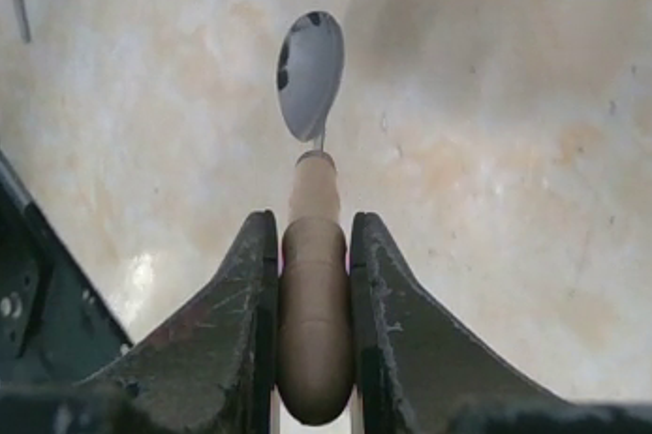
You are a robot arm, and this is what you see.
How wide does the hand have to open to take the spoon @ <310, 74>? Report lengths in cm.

1.9 cm

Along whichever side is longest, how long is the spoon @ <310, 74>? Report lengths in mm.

38 mm

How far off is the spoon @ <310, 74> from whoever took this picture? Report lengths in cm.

22.6 cm

